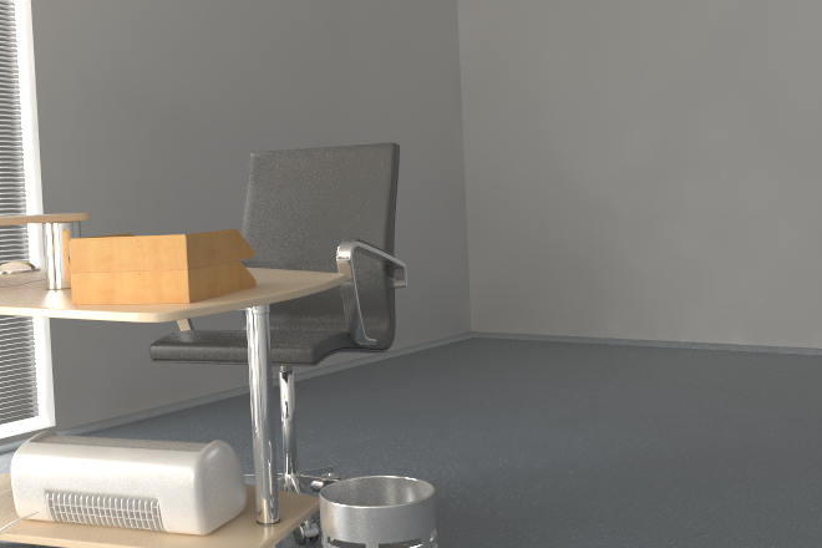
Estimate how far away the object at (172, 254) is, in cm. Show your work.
Edge pixels: (69, 257), (251, 246)
Physical span ≈ 33.7 cm
Span in the image = sqrt((251 - 69)^2 + (257 - 246)^2) = 182 px
Focal length ≈ 1100 px
Distance = focal length * physical span / span in the image = 1100 * 33.7 / 182 = 203.7 cm
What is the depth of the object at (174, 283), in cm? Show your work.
Edge pixels: (71, 292), (255, 279)
Physical span ≈ 34.0 cm
Span in the image = sqrt((255 - 71)^2 + (292 - 279)^2) = 184 px
Distance = focal length * physical span / span in the image = 1100 * 34.0 / 184 = 203.3 cm
